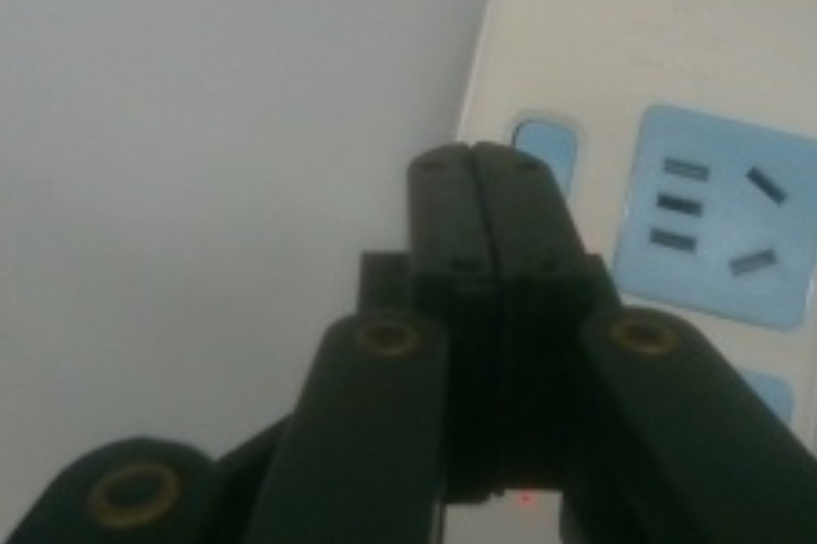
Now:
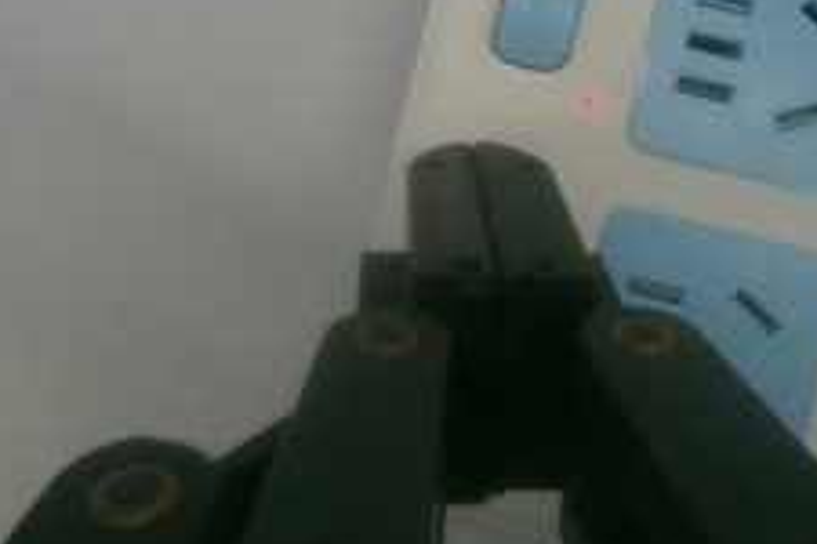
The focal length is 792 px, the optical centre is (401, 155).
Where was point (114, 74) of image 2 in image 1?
[112, 415]
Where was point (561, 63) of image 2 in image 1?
hidden
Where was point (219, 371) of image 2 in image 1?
out of view
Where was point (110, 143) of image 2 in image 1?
hidden
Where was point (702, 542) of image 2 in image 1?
on the gripper
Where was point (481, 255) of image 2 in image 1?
on the gripper
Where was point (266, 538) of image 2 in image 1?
on the gripper
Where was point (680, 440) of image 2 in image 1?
on the gripper
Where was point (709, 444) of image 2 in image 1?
on the gripper
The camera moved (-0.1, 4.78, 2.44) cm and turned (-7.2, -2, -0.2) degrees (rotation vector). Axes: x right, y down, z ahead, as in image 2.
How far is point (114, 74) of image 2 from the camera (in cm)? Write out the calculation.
In image 1: (112, 415)
Lens distortion: small
Corrected for the turn = (112, 415) rotated by (7.2, 2, 0.2) degrees = (151, 305)
Parallax in y = 305 − 74 = 231 px
Pixels from centre = 305 − 155 = 150 px
Depth = (focal length × move down − pixels from centre × move ahead) ÷ parallax = (792 × 4.78 − 150 × 2.44) ÷ 231 = (3785.76 − 366) ÷ 231 = 3419.76 ÷ 231 = 14.8 cm
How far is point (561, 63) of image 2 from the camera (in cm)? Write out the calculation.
In image 1: hidden, so can't triangulate
Estimated depth ≈ 11.3 cm
